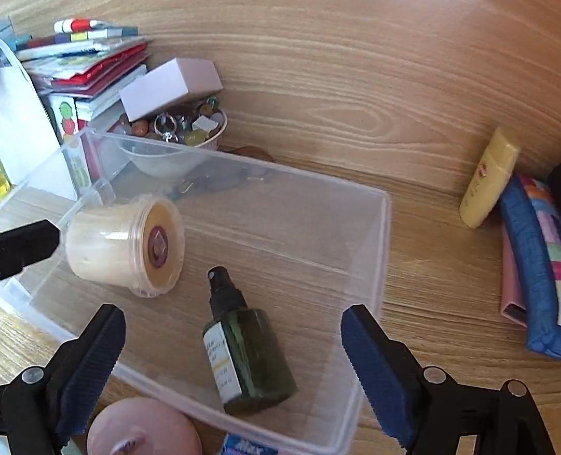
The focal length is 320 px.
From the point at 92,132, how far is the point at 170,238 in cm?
12.6

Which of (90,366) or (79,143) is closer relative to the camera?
(90,366)

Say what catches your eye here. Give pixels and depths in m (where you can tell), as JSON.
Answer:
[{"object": "dark green spray bottle", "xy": [245, 349], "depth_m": 0.154}, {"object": "clear plastic bin", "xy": [372, 256]}]

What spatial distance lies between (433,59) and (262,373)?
0.283 m

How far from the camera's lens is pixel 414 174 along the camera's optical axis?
327 mm

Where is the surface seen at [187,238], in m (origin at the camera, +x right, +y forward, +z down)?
(-0.077, 0.259, 0.009)

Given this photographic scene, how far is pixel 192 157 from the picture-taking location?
0.224 metres

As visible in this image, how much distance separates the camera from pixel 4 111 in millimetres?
217

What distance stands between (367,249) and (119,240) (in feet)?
0.509

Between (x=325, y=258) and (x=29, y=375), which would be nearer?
(x=29, y=375)

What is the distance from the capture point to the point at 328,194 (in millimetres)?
213

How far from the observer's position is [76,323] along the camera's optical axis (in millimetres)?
194

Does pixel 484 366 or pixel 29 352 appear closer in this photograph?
pixel 29 352

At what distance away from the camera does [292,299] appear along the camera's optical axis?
22.9cm

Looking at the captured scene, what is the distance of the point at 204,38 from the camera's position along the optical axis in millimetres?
269

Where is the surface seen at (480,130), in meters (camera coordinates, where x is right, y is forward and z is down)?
(0.207, 0.270, -0.096)

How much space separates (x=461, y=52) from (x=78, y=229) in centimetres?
34.2

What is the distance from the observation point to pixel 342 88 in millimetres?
282
